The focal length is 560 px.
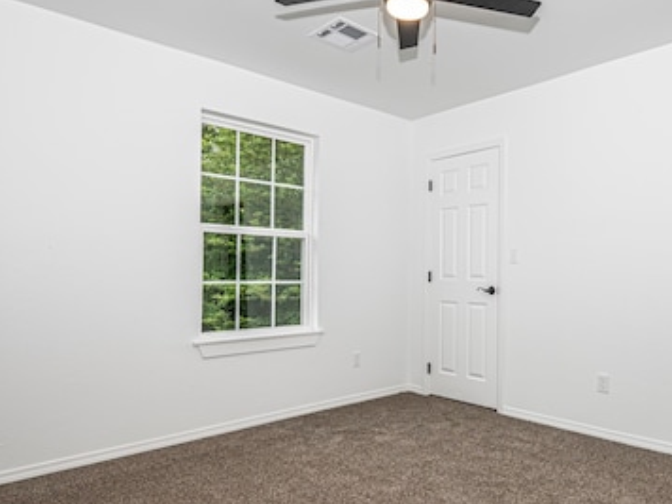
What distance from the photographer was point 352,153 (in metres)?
4.49

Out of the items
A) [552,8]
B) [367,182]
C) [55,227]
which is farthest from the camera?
[367,182]

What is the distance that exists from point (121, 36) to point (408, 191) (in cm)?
244

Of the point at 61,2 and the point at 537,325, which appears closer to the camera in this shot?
the point at 61,2

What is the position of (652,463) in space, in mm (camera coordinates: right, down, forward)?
(1757, 1177, 2837)

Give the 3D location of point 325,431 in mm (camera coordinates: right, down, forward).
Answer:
(-46, 1185, 3703)

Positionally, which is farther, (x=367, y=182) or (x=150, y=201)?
(x=367, y=182)

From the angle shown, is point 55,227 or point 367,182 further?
point 367,182

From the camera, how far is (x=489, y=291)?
13.6ft

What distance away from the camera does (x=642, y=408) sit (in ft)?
10.2

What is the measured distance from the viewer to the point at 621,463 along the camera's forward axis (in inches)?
113

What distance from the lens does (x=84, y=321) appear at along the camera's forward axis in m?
3.28

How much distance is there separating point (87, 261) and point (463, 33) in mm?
2452

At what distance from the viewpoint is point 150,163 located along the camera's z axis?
139 inches

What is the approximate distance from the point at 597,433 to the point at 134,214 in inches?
124

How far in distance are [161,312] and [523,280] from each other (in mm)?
2419

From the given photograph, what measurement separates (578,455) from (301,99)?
10.0ft

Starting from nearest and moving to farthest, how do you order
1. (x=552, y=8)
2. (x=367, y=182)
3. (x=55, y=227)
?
1. (x=552, y=8)
2. (x=55, y=227)
3. (x=367, y=182)

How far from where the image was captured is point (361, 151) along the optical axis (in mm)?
4551

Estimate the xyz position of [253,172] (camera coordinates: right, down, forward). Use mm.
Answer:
(-546, -557, 4061)

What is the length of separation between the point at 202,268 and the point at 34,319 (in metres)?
0.96

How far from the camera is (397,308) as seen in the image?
476 cm

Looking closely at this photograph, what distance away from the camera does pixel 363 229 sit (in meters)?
4.55
